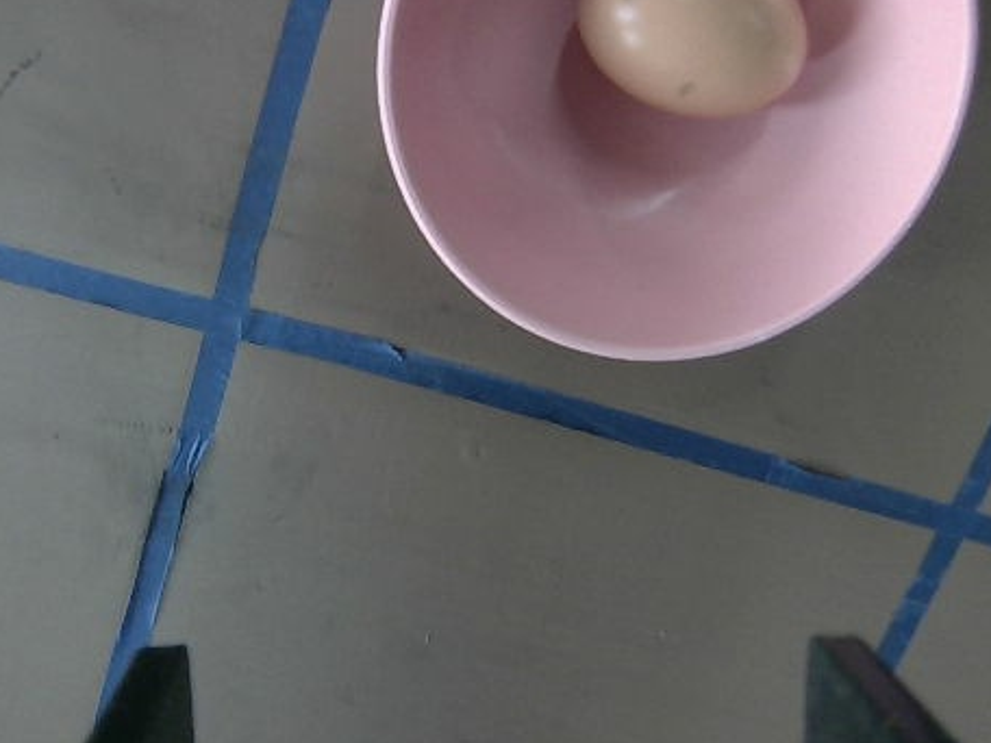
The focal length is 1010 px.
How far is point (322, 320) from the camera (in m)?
0.29
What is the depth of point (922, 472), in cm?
31.8
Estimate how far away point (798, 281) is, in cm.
24.6
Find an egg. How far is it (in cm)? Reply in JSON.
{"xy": [694, 27], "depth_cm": 23.7}
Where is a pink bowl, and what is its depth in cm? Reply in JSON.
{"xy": [626, 229], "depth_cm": 27.2}
